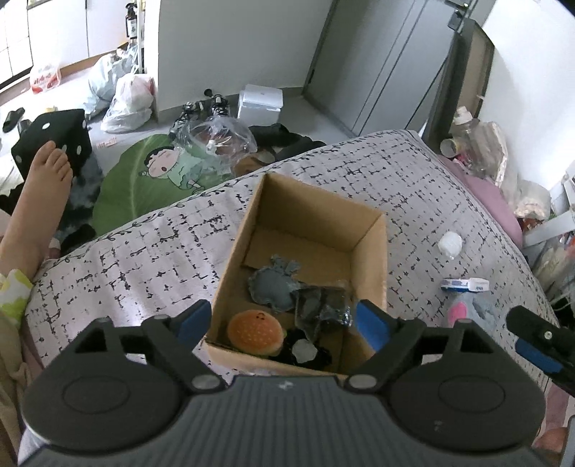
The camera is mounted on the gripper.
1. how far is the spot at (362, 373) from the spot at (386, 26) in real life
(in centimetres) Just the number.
140.0
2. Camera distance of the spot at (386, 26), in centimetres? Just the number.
88.6
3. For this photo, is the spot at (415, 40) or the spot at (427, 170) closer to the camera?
spot at (427, 170)
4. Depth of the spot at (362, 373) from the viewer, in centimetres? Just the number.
6.3
